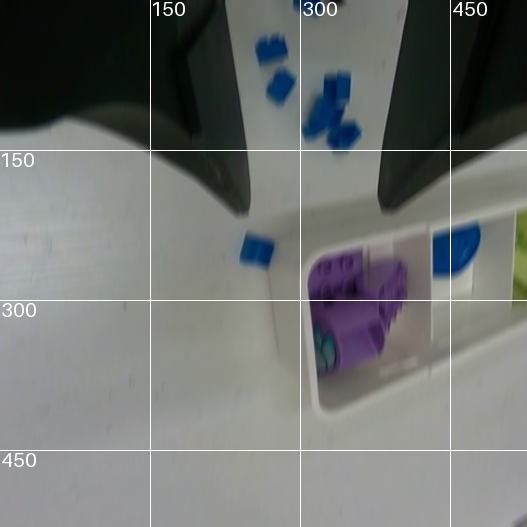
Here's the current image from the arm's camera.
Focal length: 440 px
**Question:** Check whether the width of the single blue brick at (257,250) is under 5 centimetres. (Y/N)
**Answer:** Y

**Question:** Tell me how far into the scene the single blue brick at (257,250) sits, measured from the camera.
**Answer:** 25.7 centimetres

